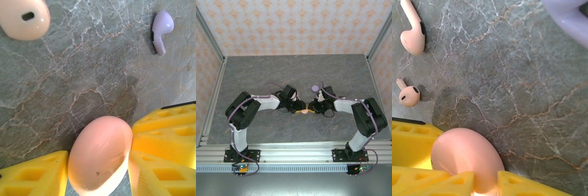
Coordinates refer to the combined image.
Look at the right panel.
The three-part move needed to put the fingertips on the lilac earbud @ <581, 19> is 1.0 inches right, 2.8 inches up and 0.4 inches back.
